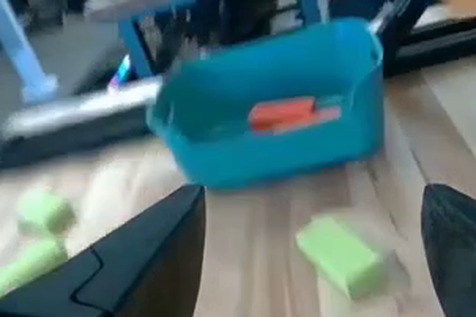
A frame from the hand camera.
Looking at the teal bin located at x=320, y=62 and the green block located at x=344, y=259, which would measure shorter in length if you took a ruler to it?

The green block

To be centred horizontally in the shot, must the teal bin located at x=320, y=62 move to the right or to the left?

Left

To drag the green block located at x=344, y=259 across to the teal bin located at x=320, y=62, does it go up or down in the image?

Up

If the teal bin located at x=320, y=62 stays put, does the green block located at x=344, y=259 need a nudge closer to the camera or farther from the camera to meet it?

Farther

